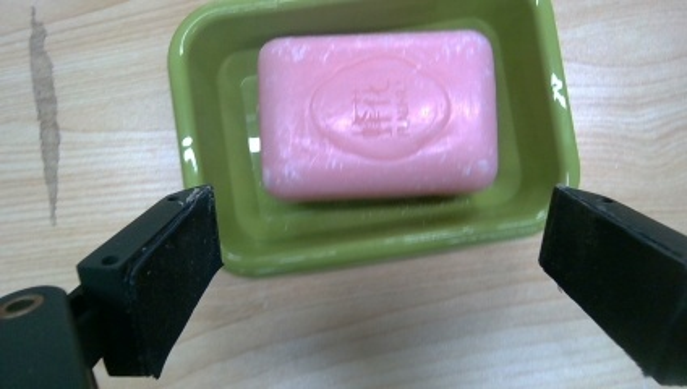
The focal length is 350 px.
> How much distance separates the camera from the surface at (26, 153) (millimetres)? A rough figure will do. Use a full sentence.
The camera sees the surface at (26, 153) at a depth of 153 millimeters.
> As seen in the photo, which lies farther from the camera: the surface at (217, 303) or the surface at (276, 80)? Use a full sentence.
Of the surface at (217, 303) and the surface at (276, 80), the camera is farther from the surface at (217, 303).
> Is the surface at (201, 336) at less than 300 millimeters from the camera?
yes
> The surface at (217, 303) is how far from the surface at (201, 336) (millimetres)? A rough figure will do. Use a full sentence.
As the crow flies, the surface at (201, 336) to the surface at (217, 303) is 15 millimeters.
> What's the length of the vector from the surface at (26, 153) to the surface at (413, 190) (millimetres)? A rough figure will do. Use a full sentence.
The estimated distance from the surface at (413, 190) to the surface at (26, 153) is 167 millimeters.
